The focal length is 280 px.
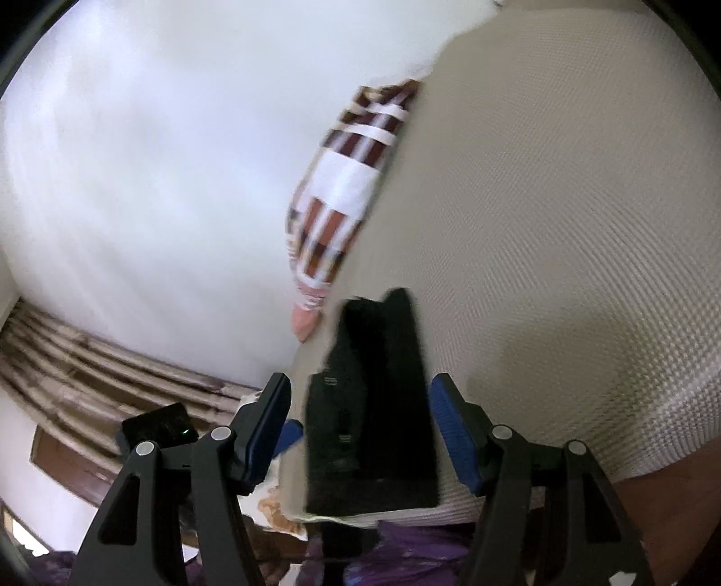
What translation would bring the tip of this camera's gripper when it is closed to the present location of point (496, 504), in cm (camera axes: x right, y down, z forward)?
(3.1, 0.9, -8.2)

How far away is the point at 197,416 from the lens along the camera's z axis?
1178mm

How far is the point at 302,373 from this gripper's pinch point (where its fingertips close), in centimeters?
73.4

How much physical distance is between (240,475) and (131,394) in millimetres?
1666

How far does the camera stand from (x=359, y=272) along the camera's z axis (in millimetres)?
477

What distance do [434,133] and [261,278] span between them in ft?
2.420

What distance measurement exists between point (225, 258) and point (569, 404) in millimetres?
931

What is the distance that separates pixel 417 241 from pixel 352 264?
0.246m

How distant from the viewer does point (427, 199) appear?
0.294 meters

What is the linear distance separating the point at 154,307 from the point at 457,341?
1222 millimetres

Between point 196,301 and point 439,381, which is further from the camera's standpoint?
point 196,301

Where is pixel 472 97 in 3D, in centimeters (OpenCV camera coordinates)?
(12.8, -24.0, 22.9)

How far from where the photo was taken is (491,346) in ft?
0.521

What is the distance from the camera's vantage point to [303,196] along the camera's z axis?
0.644m

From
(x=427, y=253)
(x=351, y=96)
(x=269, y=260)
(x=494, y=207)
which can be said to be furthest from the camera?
(x=269, y=260)

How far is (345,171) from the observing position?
0.494 meters

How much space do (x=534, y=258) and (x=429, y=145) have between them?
26.4cm

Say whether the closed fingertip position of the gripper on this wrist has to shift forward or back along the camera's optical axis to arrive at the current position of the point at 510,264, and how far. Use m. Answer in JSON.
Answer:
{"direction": "forward", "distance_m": 0.028}

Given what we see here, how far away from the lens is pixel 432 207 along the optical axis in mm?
279

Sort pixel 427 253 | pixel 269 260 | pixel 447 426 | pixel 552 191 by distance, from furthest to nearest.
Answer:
pixel 269 260 → pixel 427 253 → pixel 552 191 → pixel 447 426

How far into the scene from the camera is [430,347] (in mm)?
224

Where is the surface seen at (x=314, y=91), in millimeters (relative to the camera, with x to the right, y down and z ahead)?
(-101, -496, 490)

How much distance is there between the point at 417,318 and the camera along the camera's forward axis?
257 mm

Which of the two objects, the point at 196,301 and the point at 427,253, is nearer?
the point at 427,253

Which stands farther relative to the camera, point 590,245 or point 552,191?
point 552,191

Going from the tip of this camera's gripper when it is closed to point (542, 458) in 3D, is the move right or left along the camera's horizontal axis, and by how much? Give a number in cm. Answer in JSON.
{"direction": "right", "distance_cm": 5.5}

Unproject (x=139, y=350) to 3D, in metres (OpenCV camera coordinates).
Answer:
(-1.197, 0.222, 1.166)
